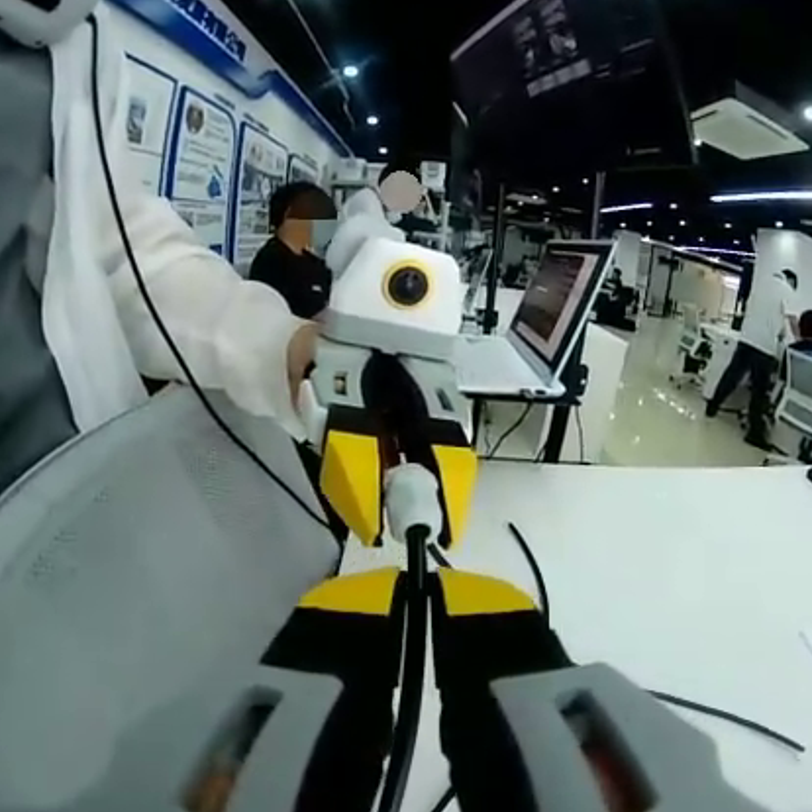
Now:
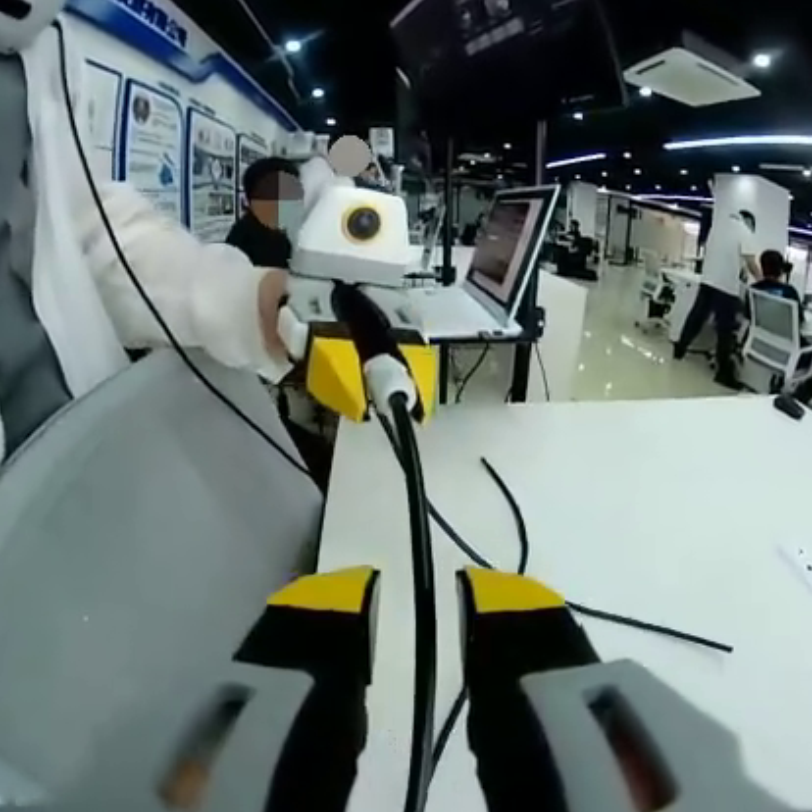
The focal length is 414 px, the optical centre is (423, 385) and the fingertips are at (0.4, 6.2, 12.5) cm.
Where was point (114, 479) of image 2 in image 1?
[116, 525]
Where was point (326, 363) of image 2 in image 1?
[340, 470]
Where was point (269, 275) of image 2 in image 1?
[301, 329]
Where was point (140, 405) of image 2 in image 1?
[151, 446]
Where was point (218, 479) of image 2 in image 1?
[230, 529]
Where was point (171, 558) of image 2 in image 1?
[172, 608]
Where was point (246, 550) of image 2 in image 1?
[253, 603]
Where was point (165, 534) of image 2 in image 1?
[167, 584]
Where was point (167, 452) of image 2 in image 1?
[180, 495]
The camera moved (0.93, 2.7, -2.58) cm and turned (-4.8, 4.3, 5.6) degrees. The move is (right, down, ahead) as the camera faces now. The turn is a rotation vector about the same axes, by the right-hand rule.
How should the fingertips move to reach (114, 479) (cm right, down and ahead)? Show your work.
Match in image 1: (116, 525)
Lens distortion: too large to triangulate
Depth: about 21.2 cm
Right of the camera: about -20.3 cm
Down from the camera: about 6.2 cm
From the fingertips = (right, down, depth) - fingertips = (-20.3, 6.2, 21.2) - (0.4, 6.2, 12.5) = (-20.7, 0.0, 8.7) cm
Would the fingertips close on that exact spot? no
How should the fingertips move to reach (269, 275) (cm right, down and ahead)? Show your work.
Match in image 1: (301, 329)
Lens distortion: too large to triangulate
Depth: about 30.3 cm
Right of the camera: about -12.1 cm
Down from the camera: about -8.7 cm
From the fingertips = (right, down, depth) - fingertips = (-12.1, -8.7, 30.3) - (0.4, 6.2, 12.5) = (-12.5, -14.9, 17.8) cm
Would the fingertips close on that exact spot? no
